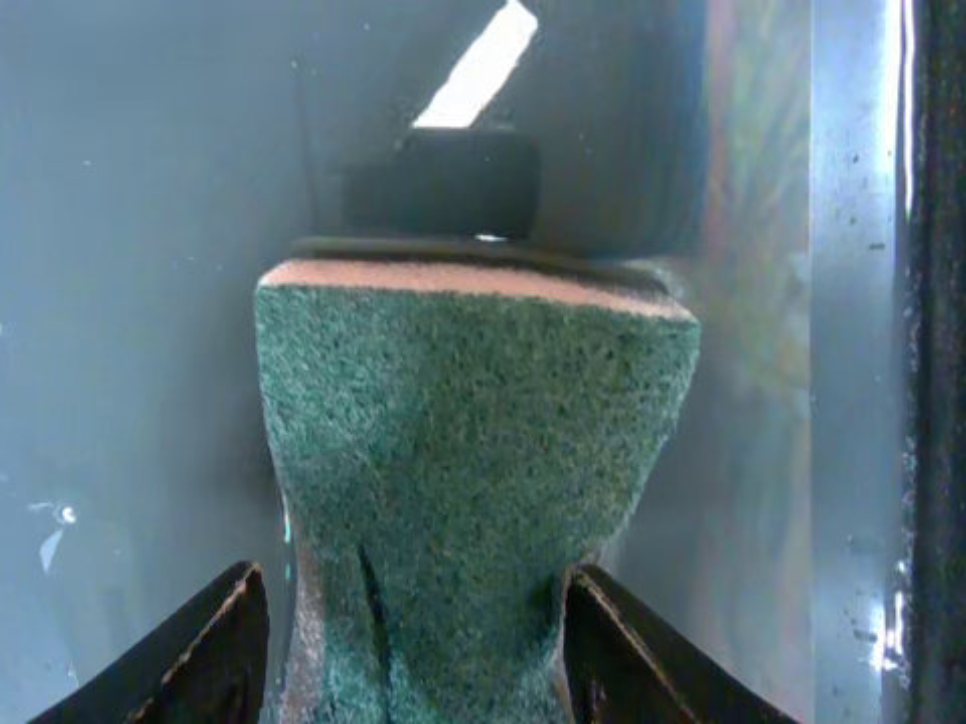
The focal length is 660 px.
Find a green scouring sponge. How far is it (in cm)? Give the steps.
Location: (467, 463)
Opposite edges: (278, 480), (647, 480)
Apparent size = 647 - 278 = 369 px
Real size ≈ 4.7 cm
Depth = focal length * real size / apparent size = 660 * 4.7 / 369 = 8.4 cm
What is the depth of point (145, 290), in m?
0.101
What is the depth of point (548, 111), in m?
0.094
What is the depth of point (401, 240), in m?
0.098
